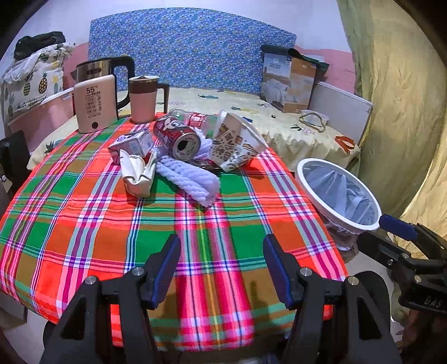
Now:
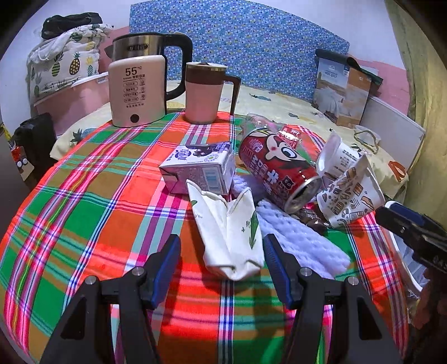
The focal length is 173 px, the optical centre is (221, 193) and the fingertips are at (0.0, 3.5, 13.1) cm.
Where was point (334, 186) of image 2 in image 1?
[213, 139]
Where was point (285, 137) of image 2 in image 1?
[192, 119]
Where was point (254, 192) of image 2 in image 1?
[161, 153]
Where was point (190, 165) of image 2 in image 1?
[123, 142]
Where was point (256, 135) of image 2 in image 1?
[160, 120]
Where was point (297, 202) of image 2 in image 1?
[186, 153]
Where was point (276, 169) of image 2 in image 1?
[167, 134]
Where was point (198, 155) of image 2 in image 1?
[128, 137]
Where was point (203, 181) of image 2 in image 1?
[130, 150]
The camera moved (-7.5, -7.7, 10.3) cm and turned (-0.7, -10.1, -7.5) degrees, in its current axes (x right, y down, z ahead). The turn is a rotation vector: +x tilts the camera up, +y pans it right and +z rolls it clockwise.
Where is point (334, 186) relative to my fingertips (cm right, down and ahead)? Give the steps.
Same point in image 1: (213, 139)
Lens distortion: too large to triangulate
Estimated depth ≈ 15.8 cm
Right of the camera ≈ 12.3 cm
Down from the camera ≈ -0.7 cm
Offset = (right, down, depth) − fingertips = (12.3, -0.7, 15.8) − (0.0, 3.5, 13.1) = (12.3, -4.2, 2.7) cm
Between the fingers? no
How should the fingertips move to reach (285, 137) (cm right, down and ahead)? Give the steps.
Same point in image 1: (192, 119)
Lens distortion: too large to triangulate
Estimated depth ≈ 23.9 cm
Right of the camera ≈ 9.7 cm
Down from the camera ≈ -8.4 cm
Offset = (right, down, depth) − fingertips = (9.7, -8.4, 23.9) − (0.0, 3.5, 13.1) = (9.7, -11.9, 10.8) cm
Between the fingers? no
